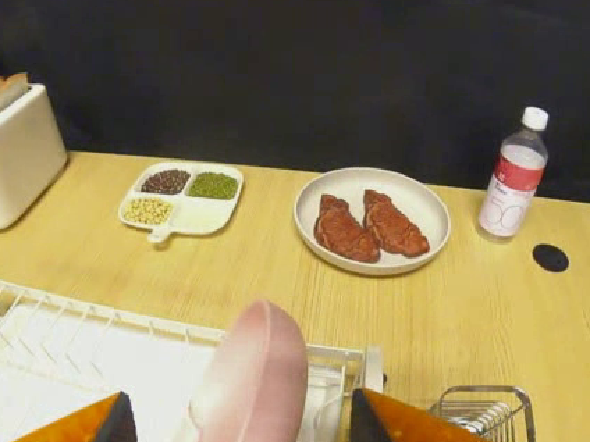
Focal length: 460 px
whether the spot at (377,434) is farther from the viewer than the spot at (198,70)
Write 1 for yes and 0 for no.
0

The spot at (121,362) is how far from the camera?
370 mm.

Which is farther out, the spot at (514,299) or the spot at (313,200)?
The spot at (313,200).

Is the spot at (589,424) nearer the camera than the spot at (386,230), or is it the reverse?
The spot at (589,424).

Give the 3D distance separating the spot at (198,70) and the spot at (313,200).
282 mm.

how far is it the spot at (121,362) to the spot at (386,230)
332 mm.

